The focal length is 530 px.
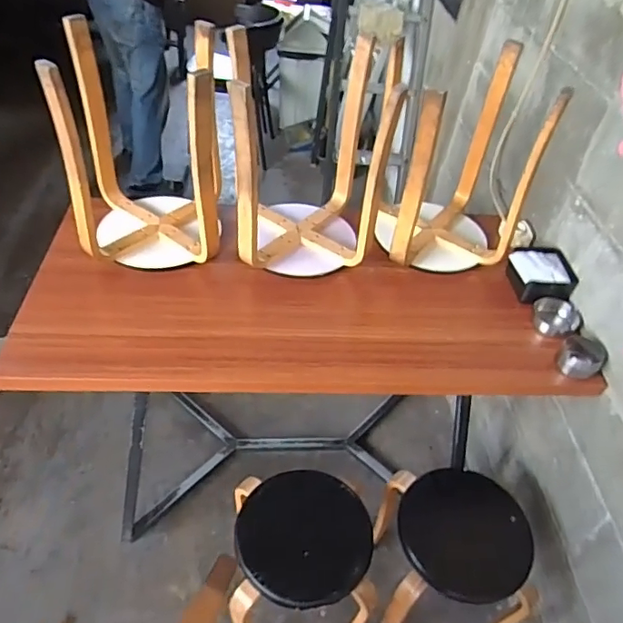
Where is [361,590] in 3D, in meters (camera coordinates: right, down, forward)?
(0.099, 0.546, 1.044)

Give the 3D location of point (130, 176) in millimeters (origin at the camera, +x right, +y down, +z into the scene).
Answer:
(-921, -685, 2714)

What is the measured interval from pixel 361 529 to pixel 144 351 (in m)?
0.58

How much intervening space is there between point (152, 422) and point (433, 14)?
2086 millimetres

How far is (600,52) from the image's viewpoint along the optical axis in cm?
119.2

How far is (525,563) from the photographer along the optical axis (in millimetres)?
1100

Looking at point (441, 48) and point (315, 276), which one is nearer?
point (315, 276)

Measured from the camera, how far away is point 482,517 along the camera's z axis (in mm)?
1159

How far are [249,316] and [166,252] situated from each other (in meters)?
0.26

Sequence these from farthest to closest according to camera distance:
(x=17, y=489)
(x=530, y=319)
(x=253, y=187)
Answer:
(x=17, y=489) > (x=530, y=319) > (x=253, y=187)

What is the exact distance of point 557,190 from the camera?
1.31m

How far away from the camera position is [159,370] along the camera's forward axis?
3.364ft

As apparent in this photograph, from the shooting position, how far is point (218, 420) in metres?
1.87

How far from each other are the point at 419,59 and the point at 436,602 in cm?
225.4

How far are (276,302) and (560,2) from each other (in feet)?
3.48

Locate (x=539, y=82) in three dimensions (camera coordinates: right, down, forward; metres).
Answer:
(0.613, -0.615, 1.432)

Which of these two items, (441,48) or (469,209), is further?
(441,48)

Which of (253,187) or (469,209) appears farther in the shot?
(469,209)

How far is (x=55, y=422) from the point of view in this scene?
5.685 ft

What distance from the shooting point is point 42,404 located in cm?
175.4

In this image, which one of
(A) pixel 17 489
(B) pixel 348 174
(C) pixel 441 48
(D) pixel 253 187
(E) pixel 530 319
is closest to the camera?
(D) pixel 253 187

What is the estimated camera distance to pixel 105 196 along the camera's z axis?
1.35 meters

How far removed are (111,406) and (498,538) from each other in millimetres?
1254
